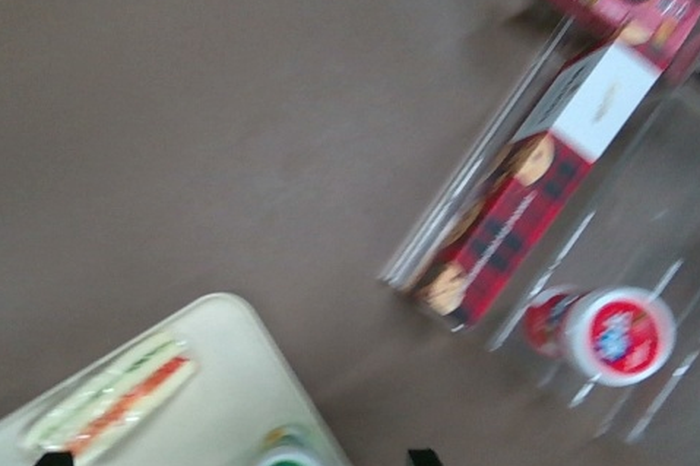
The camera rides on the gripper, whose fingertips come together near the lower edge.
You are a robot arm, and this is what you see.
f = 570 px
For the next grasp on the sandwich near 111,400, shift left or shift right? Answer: left
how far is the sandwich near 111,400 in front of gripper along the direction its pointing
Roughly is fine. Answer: approx. 32 cm
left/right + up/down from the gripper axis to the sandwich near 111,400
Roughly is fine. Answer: 14 cm to the left, 11 cm down
